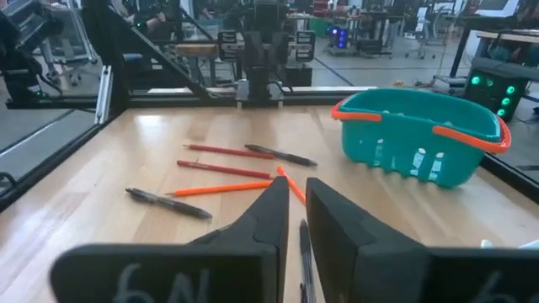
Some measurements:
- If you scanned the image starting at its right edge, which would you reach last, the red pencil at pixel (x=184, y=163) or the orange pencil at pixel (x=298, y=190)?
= the red pencil
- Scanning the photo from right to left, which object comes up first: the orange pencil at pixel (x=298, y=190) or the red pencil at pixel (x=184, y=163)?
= the orange pencil
